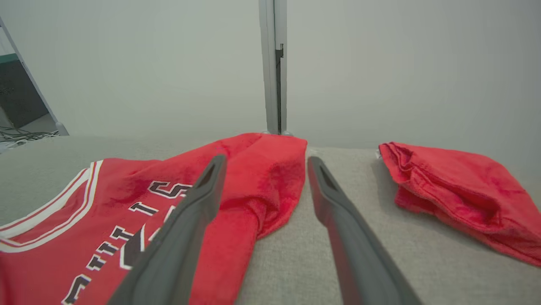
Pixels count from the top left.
What distance is point column 249, row 117 from the camera at?
Answer:
About 644 mm
Between point column 435, row 192 and point column 236, row 83, what's closest to the camera?
Answer:
Point column 435, row 192
Say the depth of point column 116, row 35.
Answer:
About 600 mm
How much distance separates the camera from point column 306, row 126?
Answer:
About 627 mm
Let me know the depth of point column 53, row 34.
Answer:
About 646 mm
What's the depth to point column 263, row 242?
Answer:
About 199 mm
